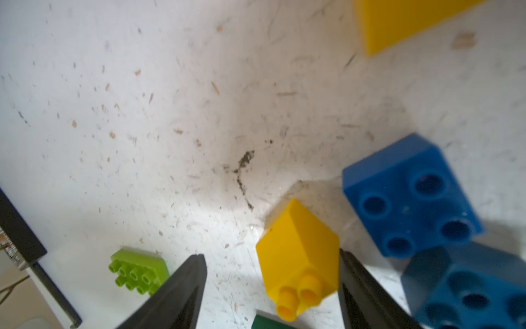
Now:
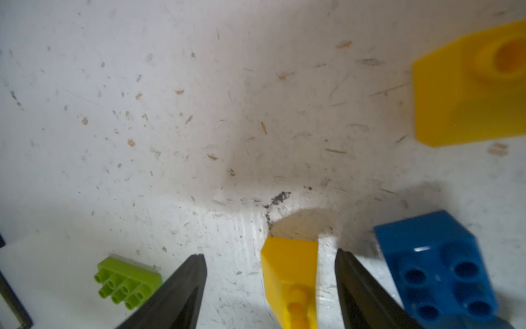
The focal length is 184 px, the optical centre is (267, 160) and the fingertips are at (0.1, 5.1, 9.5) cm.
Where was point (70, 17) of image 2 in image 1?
[42, 27]
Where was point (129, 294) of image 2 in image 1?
[137, 279]
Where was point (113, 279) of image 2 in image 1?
[124, 268]
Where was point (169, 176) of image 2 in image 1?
[148, 160]
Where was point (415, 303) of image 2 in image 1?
[384, 239]
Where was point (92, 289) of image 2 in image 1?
[110, 280]
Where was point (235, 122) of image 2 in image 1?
[189, 88]
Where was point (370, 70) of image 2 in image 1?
out of view
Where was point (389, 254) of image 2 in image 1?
[348, 187]
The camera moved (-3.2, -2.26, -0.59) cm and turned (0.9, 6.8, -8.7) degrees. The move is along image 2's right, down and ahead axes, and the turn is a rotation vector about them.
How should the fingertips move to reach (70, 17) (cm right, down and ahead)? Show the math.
Same point in image 1: (42, 27)
Lens distortion: small
Corrected for the turn = (42, 27) rotated by (-0.9, -6.8, 8.7) degrees = (10, -29)
Parallax in x = 10 − 70 = -60 px
Pixels from centre = 10 − 267 = -257 px
Depth = (focal length × move right − pixels from centre × move ahead) ÷ parallax = (184 × (-3.2) − (-257) × (-0.59)) ÷ (-60) = (-588.8 − 151.63) ÷ (-60) = -740.43 ÷ (-60) = 12.3 cm
Right of the camera ≈ -13.2 cm
Down from the camera ≈ -8.9 cm
Offset = (right, down, depth) − fingertips = (-13.2, -8.9, 12.3) − (0.1, 5.1, 9.5) = (-13.3, -14.0, 2.8) cm
If I closed now, would that point be between the fingertips? no
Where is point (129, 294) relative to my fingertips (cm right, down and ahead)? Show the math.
Same point in image 1: (137, 279)
Lens distortion: small
Corrected for the turn = (137, 279) rotated by (-0.9, -6.8, 8.7) degrees = (80, 271)
Parallax in x = 80 − 129 = -49 px
Pixels from centre = 80 − 267 = -187 px
Depth = (focal length × move right − pixels from centre × move ahead) ÷ parallax = (184 × (-3.2) − (-187) × (-0.59)) ÷ (-49) = (-588.8 − 110.33) ÷ (-49) = -699.13 ÷ (-49) = 14.3 cm
Right of the camera ≈ -10.8 cm
Down from the camera ≈ 9.7 cm
Offset = (right, down, depth) − fingertips = (-10.8, 9.7, 14.3) − (0.1, 5.1, 9.5) = (-10.9, 4.6, 4.8) cm
If I closed now, would that point be between the fingertips? no
